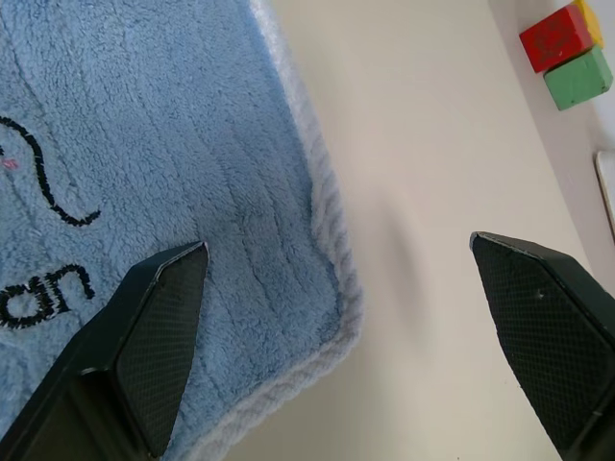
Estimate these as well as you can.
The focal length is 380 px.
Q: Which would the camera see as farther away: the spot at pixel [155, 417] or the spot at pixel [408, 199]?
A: the spot at pixel [408, 199]
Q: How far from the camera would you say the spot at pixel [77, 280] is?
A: 8.6 cm
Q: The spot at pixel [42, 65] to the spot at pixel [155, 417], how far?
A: 8.6 cm
